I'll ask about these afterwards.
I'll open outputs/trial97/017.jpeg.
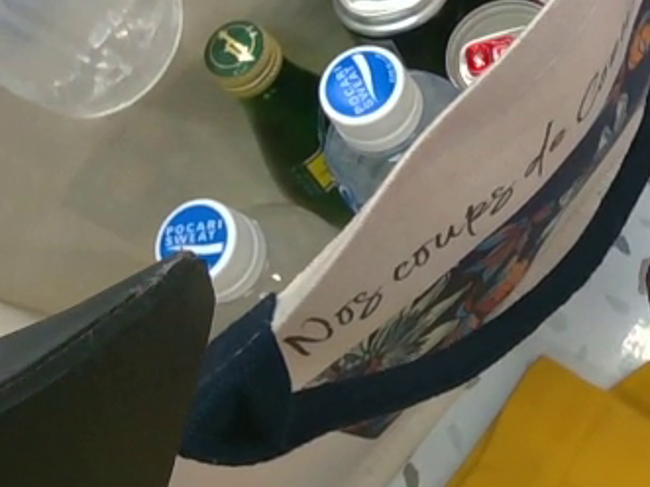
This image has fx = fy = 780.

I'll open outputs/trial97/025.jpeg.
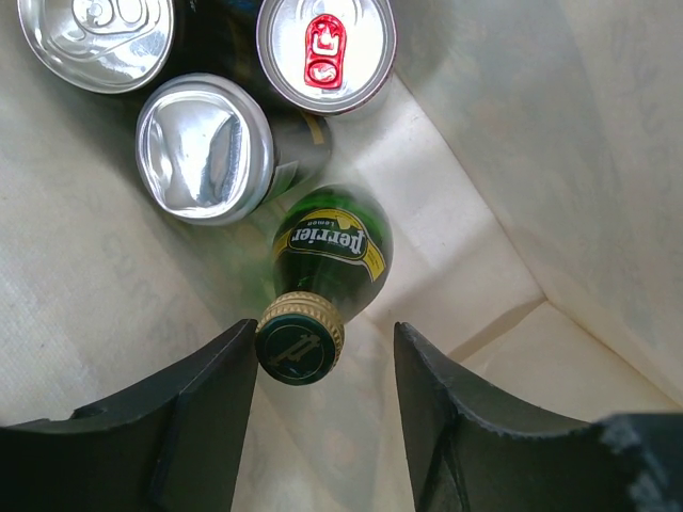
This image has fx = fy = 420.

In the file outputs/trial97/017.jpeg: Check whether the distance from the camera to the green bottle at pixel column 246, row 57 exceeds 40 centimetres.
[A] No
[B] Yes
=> [A]
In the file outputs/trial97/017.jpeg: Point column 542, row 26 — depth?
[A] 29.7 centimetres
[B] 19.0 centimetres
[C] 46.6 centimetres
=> [B]
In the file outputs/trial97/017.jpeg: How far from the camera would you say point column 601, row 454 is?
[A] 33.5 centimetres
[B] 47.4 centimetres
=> [A]
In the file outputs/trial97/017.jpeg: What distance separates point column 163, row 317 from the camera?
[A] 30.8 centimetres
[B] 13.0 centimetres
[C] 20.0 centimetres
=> [B]
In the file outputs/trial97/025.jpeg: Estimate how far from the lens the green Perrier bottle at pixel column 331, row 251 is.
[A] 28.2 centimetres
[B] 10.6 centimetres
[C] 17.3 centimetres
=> [C]
